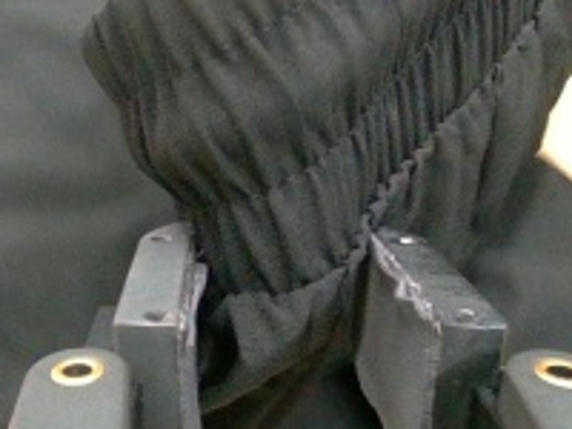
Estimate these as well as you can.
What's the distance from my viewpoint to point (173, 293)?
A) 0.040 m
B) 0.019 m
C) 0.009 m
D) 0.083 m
D
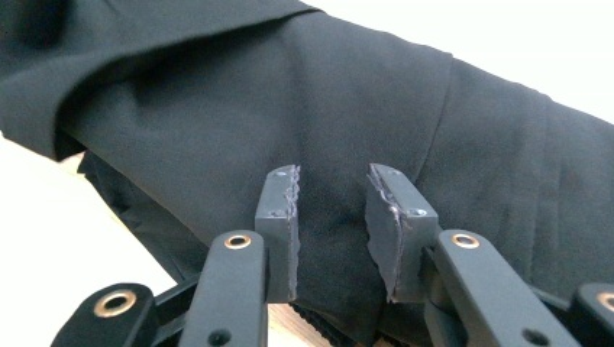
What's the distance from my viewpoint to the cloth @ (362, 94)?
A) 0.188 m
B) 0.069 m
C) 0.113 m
C
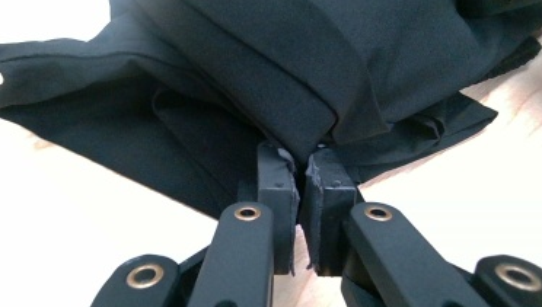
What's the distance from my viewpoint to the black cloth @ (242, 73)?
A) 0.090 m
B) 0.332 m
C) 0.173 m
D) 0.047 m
A
